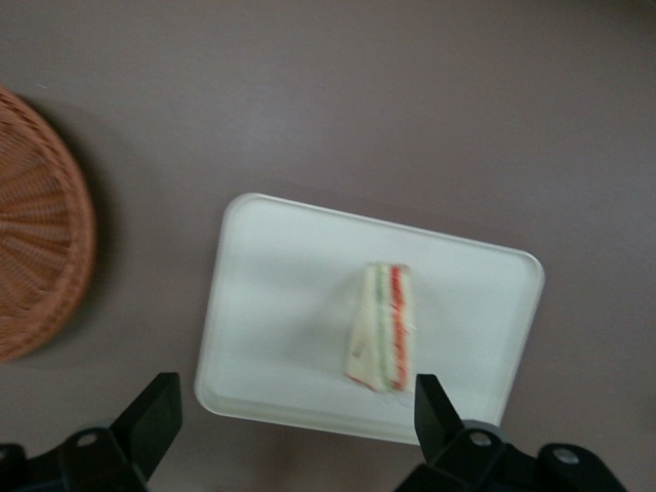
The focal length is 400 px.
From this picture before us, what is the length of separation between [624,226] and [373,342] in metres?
0.342

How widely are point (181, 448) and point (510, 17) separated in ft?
2.064

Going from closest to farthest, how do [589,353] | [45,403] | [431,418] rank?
1. [431,418]
2. [45,403]
3. [589,353]

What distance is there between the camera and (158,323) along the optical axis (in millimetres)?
457

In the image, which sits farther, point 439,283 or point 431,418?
point 439,283

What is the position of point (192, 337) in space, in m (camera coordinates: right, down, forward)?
(-0.162, 0.101, 0.464)

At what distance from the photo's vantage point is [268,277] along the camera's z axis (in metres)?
0.458

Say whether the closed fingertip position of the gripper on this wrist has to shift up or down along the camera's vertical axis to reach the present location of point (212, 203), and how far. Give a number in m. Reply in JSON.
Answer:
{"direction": "up", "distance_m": 0.106}

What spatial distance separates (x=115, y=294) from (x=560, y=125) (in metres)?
0.545

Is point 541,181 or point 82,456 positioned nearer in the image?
point 82,456

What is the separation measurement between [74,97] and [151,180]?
0.112 metres

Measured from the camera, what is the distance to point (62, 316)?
1.295 ft

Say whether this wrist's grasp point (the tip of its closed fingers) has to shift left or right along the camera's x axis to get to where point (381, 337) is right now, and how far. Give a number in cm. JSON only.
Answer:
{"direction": "right", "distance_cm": 6.8}

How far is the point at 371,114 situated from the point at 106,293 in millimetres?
359

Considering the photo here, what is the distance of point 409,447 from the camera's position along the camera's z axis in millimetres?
510

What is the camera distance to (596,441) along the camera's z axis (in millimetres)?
532

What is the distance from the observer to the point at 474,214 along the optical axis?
0.467 meters

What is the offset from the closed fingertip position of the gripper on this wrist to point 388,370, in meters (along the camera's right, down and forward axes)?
(0.075, 0.077, 0.267)

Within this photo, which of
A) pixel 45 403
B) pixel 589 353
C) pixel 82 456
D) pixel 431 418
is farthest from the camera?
pixel 589 353

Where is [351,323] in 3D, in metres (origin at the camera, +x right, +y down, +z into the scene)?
(0.024, 0.086, 0.476)

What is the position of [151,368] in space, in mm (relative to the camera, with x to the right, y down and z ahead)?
(-211, 138, 465)

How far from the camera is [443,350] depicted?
0.491 meters

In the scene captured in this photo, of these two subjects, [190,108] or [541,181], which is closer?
[190,108]

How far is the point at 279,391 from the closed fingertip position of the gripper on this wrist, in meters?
0.344

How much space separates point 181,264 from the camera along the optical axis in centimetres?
44.9

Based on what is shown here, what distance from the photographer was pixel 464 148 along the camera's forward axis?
453mm

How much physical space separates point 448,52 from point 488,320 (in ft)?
1.034
